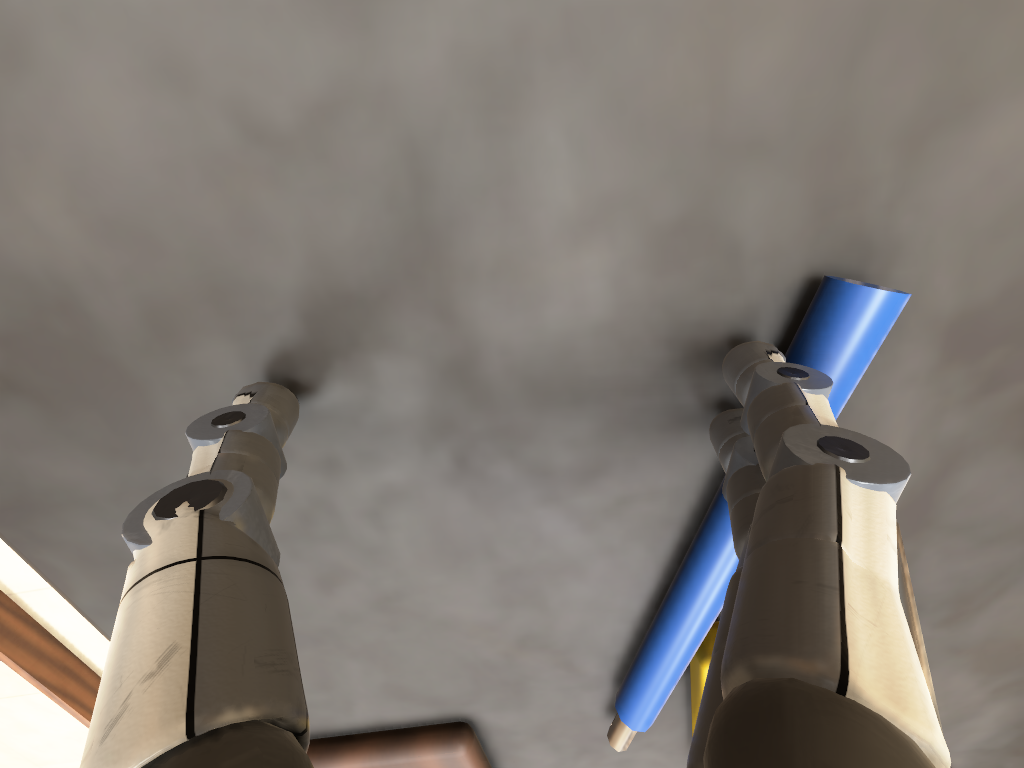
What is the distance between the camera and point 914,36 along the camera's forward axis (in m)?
0.096

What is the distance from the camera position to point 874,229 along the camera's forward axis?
0.116 metres

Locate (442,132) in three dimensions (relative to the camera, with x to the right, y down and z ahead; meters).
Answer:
(-0.018, -0.065, 0.105)

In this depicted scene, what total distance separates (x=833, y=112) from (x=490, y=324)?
4.15 inches

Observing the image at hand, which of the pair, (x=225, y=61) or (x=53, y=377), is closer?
(x=225, y=61)

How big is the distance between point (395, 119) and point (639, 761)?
35.6 cm

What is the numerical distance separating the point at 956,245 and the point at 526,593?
0.195 meters

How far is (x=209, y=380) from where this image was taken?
13.5 centimetres

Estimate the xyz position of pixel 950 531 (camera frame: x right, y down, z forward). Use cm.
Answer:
(18.2, 6.1, 16.7)

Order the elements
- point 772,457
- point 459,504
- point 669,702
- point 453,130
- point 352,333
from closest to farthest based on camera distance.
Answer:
point 772,457
point 453,130
point 352,333
point 459,504
point 669,702

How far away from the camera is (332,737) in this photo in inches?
9.31

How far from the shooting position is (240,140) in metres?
0.105

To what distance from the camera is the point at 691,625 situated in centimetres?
16.3

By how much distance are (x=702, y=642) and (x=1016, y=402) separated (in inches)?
5.85

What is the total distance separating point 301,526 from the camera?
164mm

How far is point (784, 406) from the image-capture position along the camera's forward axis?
0.280 feet

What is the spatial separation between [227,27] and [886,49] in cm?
15.8

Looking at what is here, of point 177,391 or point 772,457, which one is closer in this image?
point 772,457

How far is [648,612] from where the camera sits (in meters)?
0.189

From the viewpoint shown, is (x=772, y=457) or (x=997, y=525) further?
(x=997, y=525)

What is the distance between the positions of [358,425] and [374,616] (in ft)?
0.347

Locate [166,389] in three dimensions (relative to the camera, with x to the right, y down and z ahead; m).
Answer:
(-0.117, 0.002, 0.137)

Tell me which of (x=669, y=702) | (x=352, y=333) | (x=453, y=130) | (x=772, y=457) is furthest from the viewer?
(x=669, y=702)
